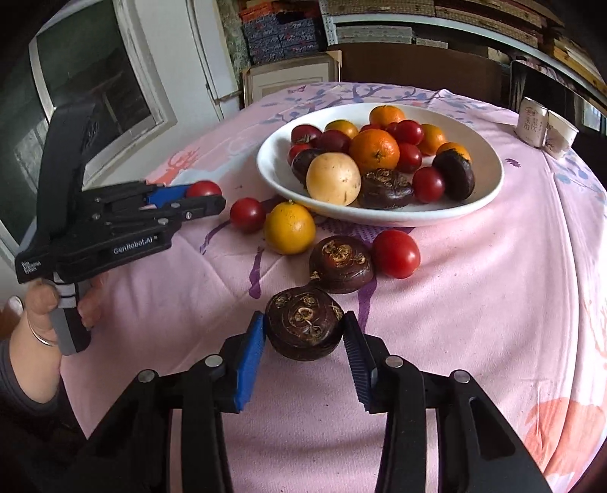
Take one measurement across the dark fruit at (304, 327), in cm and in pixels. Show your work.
Actual size ≈ 4.0 cm
Edges: (302, 286), (307, 361)
Size in pixels = sqrt((307 - 302)^2 + (361 - 286)^2) = 75 px
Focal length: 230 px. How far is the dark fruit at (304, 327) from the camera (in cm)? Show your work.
Distance from the camera = focal length * actual size / size in pixels = 230 * 4.0 / 75 = 12.3 cm
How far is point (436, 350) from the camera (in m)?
0.112
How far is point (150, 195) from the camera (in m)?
0.168
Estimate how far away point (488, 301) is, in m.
0.120
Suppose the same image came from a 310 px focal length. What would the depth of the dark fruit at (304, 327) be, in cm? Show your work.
Distance from the camera = focal length * actual size / size in pixels = 310 * 4.0 / 75 = 16.5 cm
